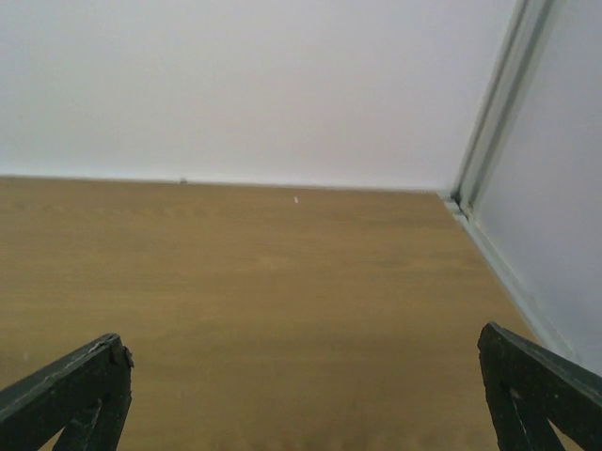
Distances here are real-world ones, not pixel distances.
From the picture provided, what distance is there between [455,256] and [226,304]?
0.219 m

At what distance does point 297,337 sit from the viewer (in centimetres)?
26.5

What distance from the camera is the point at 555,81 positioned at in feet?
1.167

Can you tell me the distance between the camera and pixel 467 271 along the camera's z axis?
337mm

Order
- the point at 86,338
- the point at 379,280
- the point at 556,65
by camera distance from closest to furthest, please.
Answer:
the point at 86,338, the point at 379,280, the point at 556,65

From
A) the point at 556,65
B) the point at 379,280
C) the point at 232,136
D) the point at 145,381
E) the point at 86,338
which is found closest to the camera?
the point at 145,381

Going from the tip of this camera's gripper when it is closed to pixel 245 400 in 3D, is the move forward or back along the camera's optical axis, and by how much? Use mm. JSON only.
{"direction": "forward", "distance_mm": 129}

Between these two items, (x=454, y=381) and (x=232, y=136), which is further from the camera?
(x=232, y=136)

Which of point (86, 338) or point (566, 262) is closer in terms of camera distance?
point (86, 338)

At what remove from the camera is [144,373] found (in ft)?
0.769

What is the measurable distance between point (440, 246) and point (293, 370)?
201 mm

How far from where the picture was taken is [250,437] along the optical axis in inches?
8.18

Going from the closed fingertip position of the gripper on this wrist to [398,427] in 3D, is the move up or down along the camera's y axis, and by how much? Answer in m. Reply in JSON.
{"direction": "down", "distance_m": 0.087}

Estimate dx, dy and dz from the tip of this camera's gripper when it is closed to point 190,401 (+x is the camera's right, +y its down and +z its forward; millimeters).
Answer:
(-69, 73, 126)

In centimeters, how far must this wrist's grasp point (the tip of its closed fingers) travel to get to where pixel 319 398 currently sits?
15.3

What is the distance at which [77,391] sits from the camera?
7.4cm

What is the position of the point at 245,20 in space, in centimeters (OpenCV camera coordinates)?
(-5.7, -20.9, 36.9)

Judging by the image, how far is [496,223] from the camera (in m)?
0.441

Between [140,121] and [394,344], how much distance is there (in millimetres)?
366

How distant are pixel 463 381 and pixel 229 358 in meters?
0.158

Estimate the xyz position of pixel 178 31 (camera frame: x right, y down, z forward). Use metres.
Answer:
(-0.127, -0.200, 0.372)

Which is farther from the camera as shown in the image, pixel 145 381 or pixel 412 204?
pixel 412 204

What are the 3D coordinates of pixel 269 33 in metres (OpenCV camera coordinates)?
(-0.034, -0.200, 0.378)

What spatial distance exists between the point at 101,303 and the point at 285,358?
5.80 inches

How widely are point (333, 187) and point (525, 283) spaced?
24.4 cm

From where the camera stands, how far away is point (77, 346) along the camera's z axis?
0.809 ft

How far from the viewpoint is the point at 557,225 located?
350 millimetres
